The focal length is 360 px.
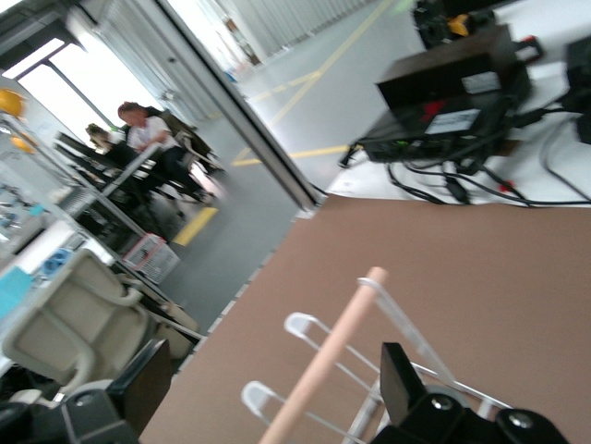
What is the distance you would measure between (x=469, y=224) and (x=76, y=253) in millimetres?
1396

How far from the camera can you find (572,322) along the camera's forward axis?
0.322m

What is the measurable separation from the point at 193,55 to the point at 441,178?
17.20 inches

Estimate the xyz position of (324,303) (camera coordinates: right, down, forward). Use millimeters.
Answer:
(38, 114, 525)

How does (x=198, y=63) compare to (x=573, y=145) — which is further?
(x=198, y=63)

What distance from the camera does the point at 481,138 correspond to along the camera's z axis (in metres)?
0.489

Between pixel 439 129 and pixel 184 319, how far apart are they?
6.109ft

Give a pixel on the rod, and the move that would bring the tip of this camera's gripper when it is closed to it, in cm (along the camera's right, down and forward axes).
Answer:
(322, 361), offset (2.6, 2.6, 7.0)

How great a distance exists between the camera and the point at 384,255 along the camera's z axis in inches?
20.62

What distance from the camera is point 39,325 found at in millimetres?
1185

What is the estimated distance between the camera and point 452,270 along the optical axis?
1.432ft

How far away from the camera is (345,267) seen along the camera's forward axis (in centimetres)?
55.4

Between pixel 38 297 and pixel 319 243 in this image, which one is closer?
pixel 319 243

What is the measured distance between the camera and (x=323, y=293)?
0.543 metres

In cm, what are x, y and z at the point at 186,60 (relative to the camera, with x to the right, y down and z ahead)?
(-17.6, -25.9, 55.7)

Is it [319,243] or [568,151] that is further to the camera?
[319,243]

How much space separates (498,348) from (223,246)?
2566 mm

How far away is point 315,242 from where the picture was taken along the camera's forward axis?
0.648 m
